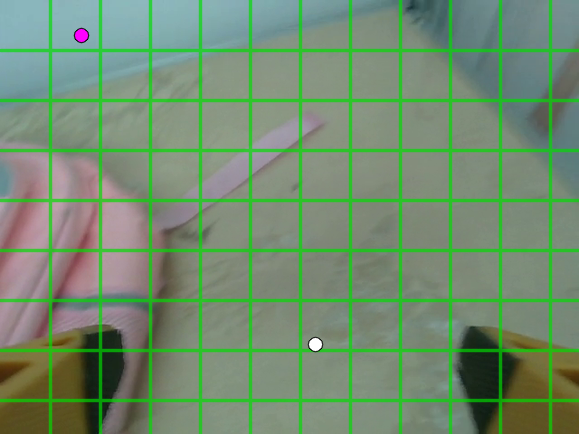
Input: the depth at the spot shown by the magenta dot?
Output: 0.486m
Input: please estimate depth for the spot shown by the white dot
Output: 0.251m
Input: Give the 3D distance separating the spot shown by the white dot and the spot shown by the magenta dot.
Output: 0.511m
